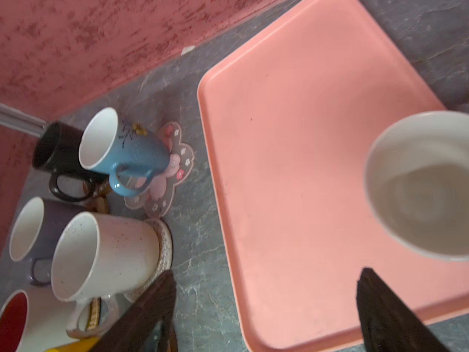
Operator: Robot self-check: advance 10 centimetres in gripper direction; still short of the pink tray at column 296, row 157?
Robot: Yes.
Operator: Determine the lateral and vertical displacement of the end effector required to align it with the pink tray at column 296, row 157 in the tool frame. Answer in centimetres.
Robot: 4.4 centimetres to the right and 6.6 centimetres down.
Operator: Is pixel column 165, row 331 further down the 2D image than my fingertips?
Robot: Yes.
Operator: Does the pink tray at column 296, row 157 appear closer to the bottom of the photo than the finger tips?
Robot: No.
